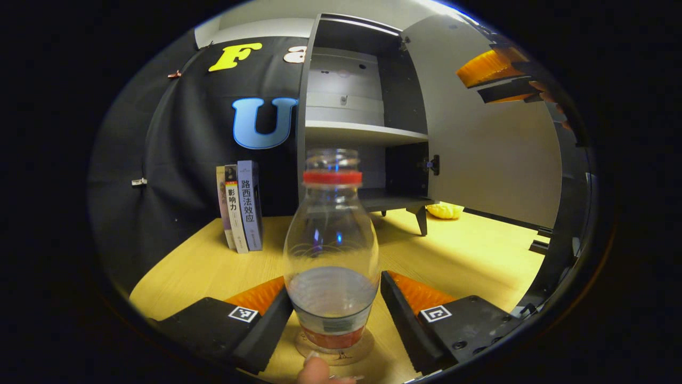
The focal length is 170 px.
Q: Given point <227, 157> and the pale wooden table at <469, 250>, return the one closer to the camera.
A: The pale wooden table at <469, 250> is nearer the lens.
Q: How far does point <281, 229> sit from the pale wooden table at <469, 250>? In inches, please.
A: Best guess: 24.7 inches.
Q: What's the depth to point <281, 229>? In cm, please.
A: About 58.6 centimetres.
